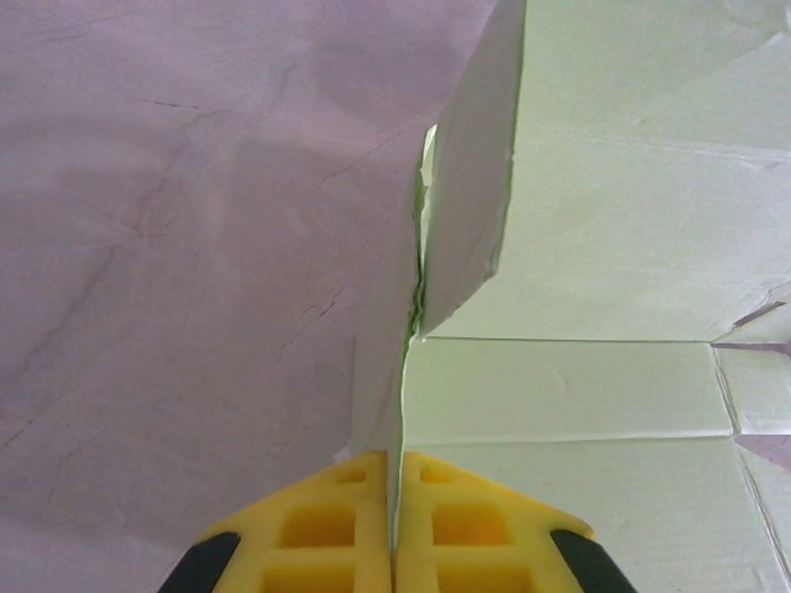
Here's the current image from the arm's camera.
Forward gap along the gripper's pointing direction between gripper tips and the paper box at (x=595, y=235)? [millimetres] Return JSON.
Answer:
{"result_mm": 56}
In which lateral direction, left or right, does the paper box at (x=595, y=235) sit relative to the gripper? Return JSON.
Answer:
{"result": "right"}
